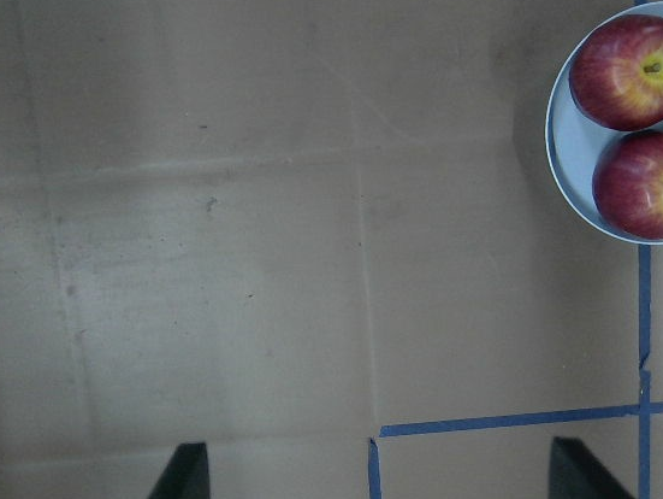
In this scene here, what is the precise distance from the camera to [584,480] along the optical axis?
0.124 m

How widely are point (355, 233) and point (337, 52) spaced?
0.142m

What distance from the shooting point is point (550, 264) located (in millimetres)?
457

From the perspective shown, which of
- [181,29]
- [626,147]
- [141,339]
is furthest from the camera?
[141,339]

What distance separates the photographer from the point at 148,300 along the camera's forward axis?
459 millimetres

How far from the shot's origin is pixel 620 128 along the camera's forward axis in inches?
15.69

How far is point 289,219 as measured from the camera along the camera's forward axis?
452 mm

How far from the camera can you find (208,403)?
47.0 cm

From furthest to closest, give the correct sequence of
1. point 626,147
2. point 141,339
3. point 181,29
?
1. point 141,339
2. point 181,29
3. point 626,147

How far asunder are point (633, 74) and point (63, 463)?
533 millimetres

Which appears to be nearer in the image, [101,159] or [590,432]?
[101,159]

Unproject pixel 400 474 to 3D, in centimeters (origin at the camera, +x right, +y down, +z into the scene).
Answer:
(5.9, 19.3, 47.9)

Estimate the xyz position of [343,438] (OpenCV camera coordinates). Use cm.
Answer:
(1.0, 16.1, 47.5)

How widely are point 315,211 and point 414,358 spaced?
0.484ft

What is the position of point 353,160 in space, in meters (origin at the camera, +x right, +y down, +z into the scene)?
(0.017, -0.071, 0.446)

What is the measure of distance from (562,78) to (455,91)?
8.0 centimetres

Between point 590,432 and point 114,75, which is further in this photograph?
point 590,432

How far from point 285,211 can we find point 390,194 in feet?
0.280

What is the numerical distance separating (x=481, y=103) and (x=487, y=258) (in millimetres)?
124

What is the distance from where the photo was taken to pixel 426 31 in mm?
434

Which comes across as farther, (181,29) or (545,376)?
(545,376)

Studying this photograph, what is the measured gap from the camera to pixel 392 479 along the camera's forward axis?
0.480 meters

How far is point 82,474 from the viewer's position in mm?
475
